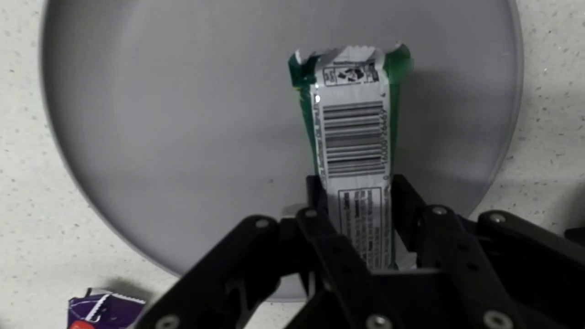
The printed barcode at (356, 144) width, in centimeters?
About 2.5cm across.
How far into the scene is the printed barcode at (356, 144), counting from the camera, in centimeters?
I'd estimate 14.3cm.
